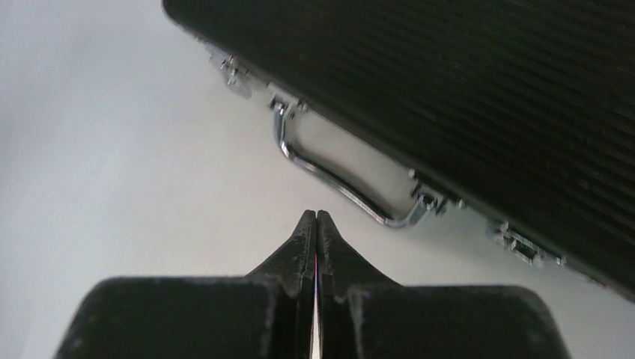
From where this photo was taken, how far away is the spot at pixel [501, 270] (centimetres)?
18
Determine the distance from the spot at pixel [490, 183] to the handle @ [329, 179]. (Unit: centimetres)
10
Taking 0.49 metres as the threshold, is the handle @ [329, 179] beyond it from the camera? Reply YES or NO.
NO.
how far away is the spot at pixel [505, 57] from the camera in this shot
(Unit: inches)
5
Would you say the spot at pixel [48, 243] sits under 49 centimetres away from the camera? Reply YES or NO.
YES.
